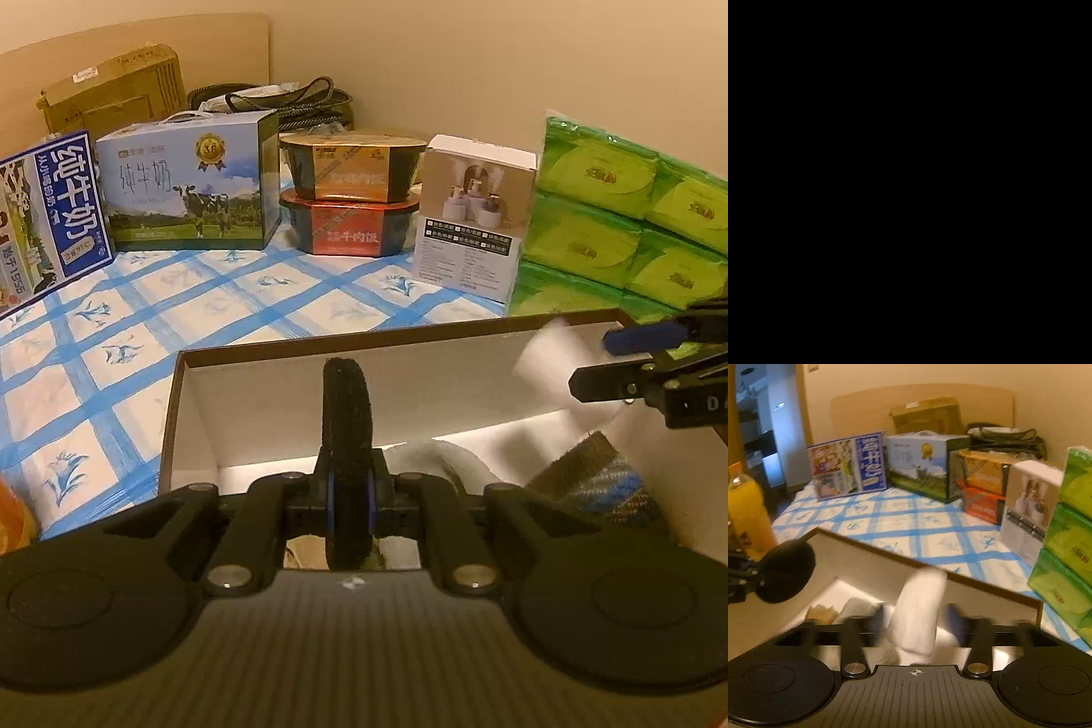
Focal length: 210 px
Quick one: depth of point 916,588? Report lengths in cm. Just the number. 13.8
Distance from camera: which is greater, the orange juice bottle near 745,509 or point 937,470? point 937,470
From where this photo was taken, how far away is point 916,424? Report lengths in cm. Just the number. 107.3
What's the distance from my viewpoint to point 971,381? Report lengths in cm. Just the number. 112.0
